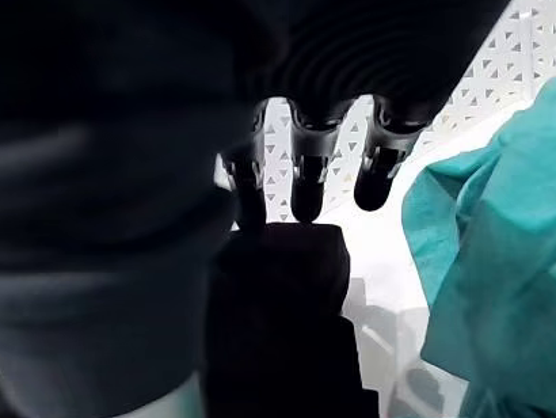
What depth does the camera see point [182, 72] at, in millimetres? 48
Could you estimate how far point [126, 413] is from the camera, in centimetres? 5.8
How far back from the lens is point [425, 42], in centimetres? 6.8
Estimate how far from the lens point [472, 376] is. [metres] 0.139
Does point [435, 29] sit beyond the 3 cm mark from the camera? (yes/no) yes
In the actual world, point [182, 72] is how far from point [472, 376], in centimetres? 14.5
